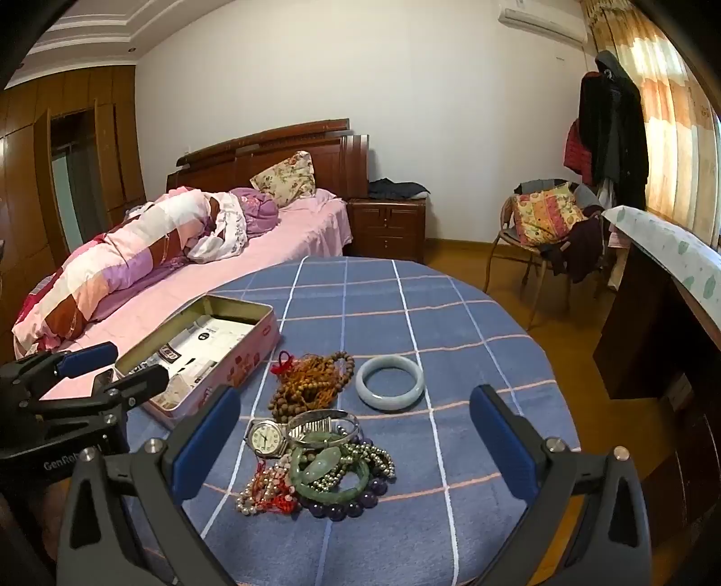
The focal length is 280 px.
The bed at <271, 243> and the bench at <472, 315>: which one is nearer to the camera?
The bench sits closer.

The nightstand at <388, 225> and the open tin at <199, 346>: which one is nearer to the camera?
The open tin sits closer.

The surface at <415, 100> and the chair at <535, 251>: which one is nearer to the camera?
The chair at <535, 251> sits closer.

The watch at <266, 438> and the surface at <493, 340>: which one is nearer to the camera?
The watch at <266, 438> sits closer.

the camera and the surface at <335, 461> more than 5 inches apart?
yes

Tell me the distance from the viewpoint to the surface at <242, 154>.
Depth: 1919 millimetres.

